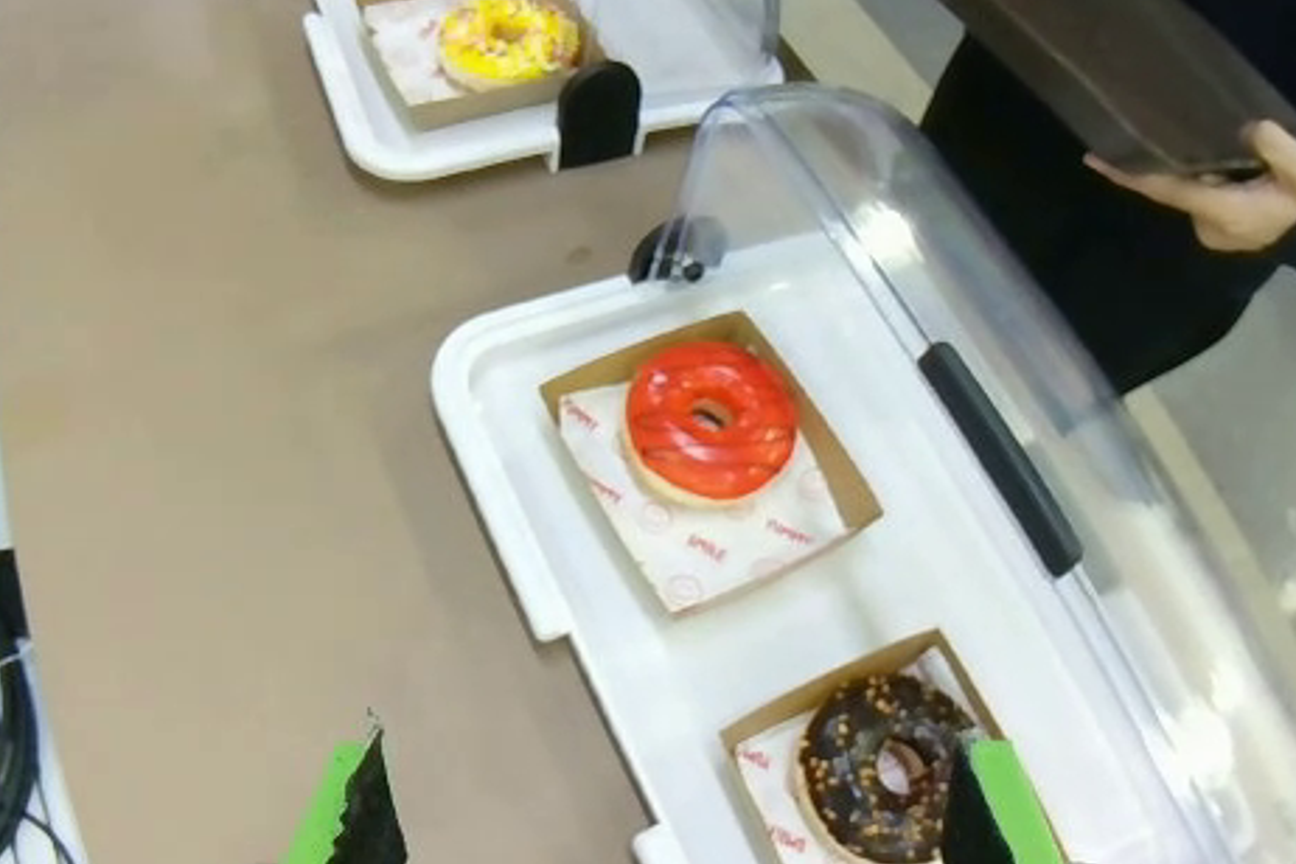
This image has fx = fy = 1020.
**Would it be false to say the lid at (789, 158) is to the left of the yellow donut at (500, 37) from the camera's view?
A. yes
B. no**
A

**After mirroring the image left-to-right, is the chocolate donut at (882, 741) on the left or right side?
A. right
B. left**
B

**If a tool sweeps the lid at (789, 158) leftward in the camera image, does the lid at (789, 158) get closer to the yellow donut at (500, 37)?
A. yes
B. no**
A

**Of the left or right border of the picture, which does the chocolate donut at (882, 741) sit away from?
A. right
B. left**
B

